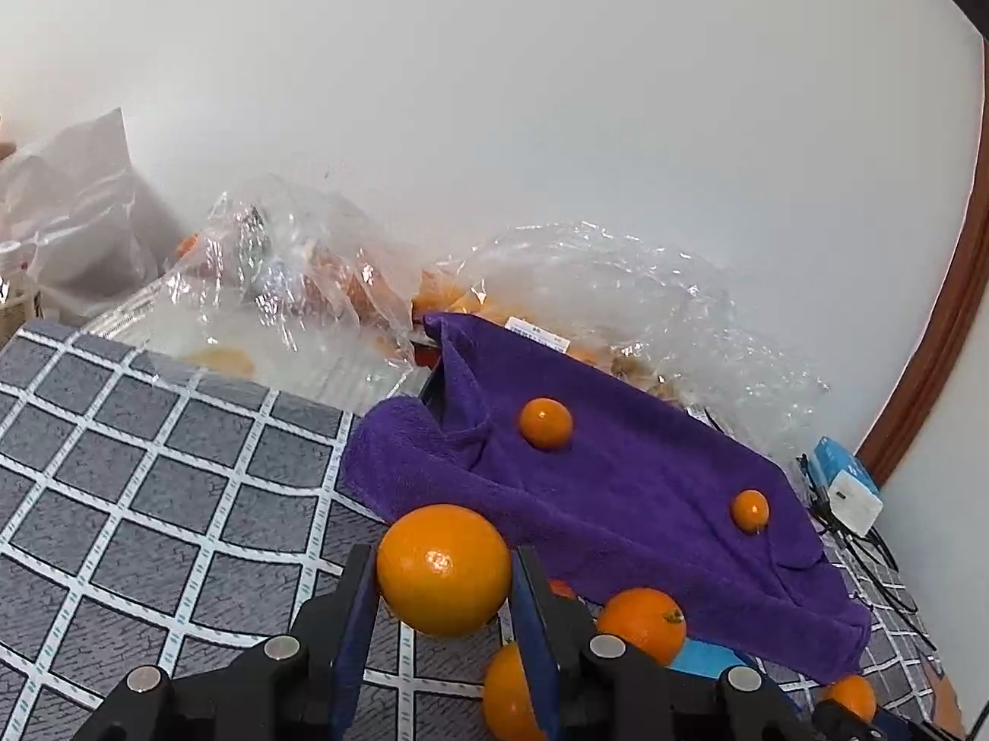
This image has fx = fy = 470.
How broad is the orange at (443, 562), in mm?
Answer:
32mm.
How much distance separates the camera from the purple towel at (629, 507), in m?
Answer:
0.279m.
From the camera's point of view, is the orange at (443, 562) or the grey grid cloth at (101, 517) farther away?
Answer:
The grey grid cloth.
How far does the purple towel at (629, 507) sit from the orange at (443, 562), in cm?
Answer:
21.3cm.
